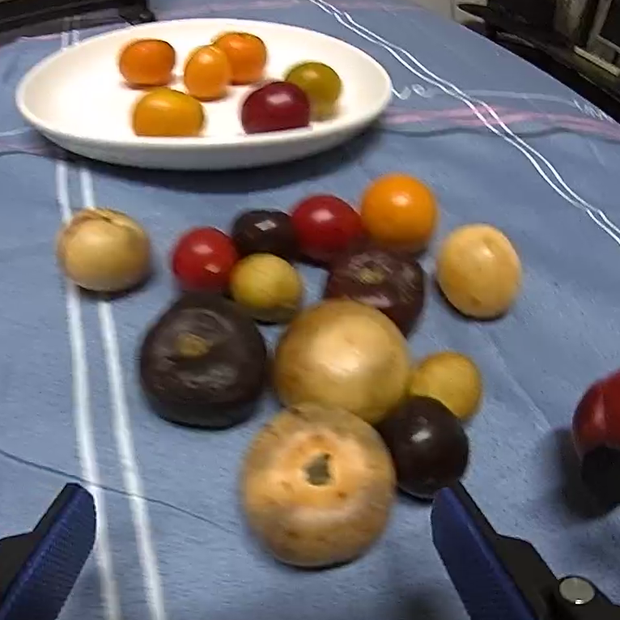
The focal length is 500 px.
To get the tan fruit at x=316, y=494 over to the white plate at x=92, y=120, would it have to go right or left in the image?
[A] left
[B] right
[A] left

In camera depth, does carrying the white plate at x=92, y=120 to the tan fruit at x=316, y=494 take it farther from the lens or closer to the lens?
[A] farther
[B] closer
[B] closer

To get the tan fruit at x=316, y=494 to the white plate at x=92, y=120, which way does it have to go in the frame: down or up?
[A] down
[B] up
[B] up

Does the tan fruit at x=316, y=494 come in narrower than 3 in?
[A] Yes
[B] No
[A] Yes

